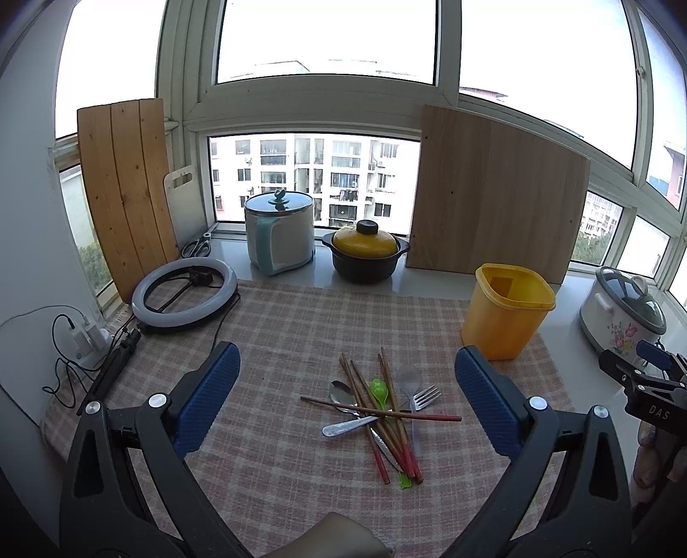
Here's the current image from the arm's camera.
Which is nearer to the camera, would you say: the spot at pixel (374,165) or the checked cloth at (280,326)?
the checked cloth at (280,326)

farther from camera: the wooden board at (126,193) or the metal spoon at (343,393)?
the wooden board

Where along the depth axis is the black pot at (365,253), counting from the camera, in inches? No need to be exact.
22 in

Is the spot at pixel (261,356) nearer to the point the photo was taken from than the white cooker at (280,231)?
yes

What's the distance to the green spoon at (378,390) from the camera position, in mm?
355 mm

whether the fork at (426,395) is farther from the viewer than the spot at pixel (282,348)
no

